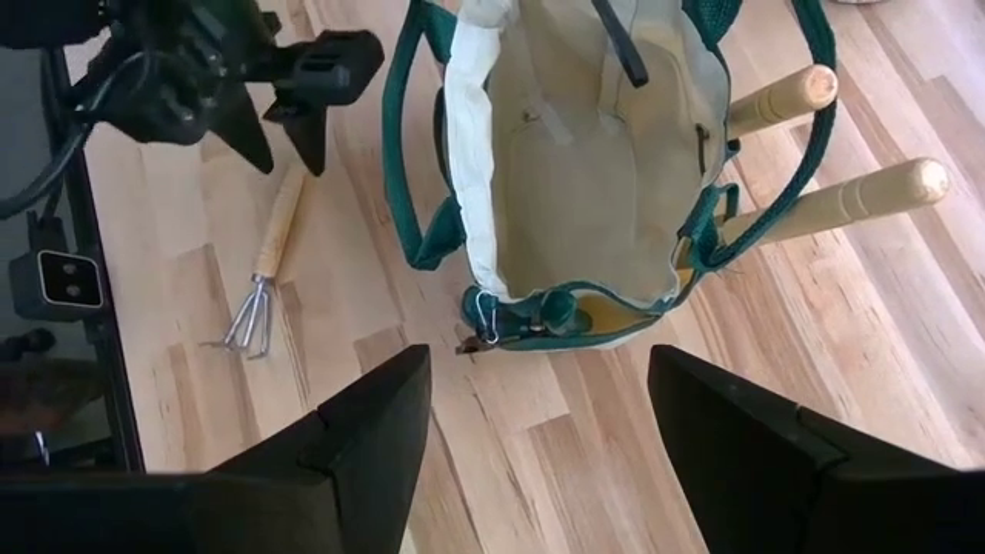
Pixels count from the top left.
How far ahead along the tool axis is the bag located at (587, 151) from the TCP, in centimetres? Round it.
29
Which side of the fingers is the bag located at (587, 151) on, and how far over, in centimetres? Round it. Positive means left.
-5
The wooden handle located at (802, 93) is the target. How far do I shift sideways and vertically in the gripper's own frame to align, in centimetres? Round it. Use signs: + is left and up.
-10, 6
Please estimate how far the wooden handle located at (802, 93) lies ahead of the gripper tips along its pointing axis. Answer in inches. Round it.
4
